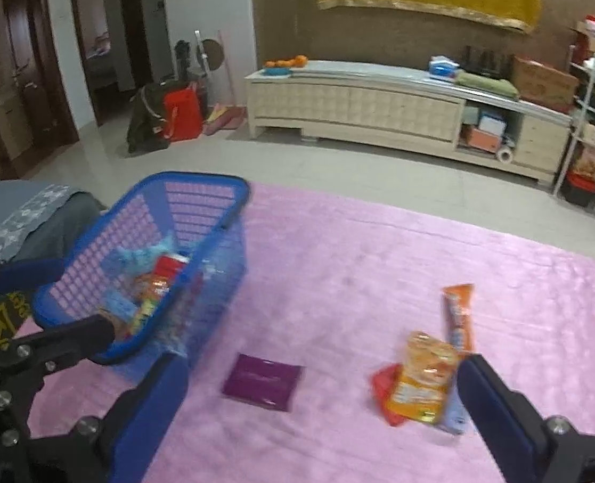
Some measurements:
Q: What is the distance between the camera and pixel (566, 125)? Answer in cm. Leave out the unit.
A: 105.9
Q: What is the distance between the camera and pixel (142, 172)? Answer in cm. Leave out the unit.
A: 158.0
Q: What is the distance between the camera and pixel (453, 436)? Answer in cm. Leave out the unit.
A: 24.6
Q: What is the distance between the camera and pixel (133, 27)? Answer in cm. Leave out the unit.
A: 240.8
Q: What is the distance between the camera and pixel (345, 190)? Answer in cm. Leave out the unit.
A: 130.9
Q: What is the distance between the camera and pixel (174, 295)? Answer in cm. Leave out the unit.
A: 25.2
